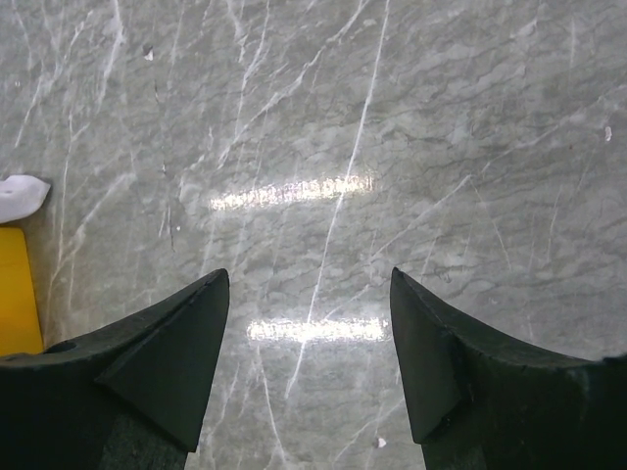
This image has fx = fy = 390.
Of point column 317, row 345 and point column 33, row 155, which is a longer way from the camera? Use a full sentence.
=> When point column 317, row 345 and point column 33, row 155 are compared by camera distance, the farther is point column 33, row 155.
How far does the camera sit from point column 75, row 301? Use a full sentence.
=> The estimated depth of point column 75, row 301 from the camera is 15.4 inches.
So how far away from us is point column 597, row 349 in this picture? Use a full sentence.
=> The depth of point column 597, row 349 is 9.5 inches.
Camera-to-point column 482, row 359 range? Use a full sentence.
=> Point column 482, row 359 appears at a camera distance of 2.7 inches.
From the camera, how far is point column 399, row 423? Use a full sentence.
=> The camera is separated from point column 399, row 423 by 11.3 inches.
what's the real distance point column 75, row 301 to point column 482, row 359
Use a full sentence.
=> The Euclidean distance from point column 75, row 301 to point column 482, row 359 measures 17.0 inches.
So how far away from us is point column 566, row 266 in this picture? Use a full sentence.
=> Point column 566, row 266 lies at roughly 9.7 inches from the camera.
